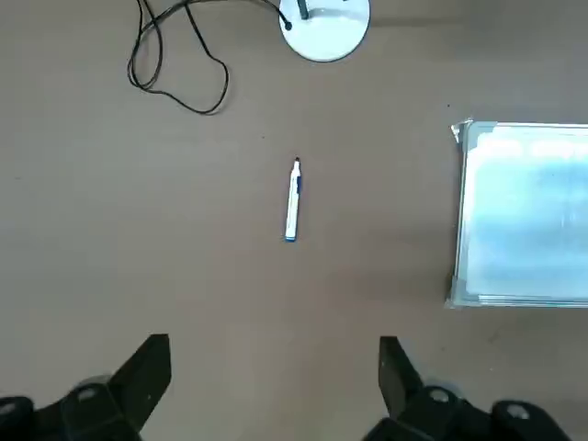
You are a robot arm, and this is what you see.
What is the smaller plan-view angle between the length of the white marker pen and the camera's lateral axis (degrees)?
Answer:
approximately 85 deg
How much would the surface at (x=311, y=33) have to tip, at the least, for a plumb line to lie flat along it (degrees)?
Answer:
approximately 84 deg
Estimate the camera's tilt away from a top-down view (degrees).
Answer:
approximately 6 deg
